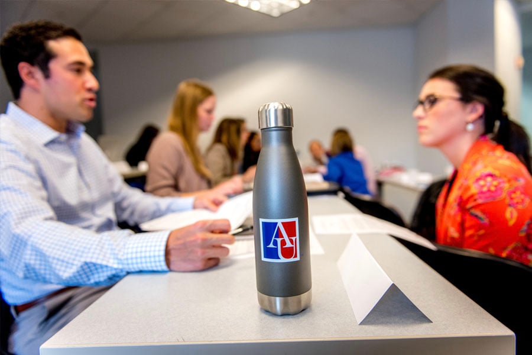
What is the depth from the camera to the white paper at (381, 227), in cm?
80.7
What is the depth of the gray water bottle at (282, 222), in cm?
37.3
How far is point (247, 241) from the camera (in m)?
0.677
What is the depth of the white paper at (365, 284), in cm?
42.4
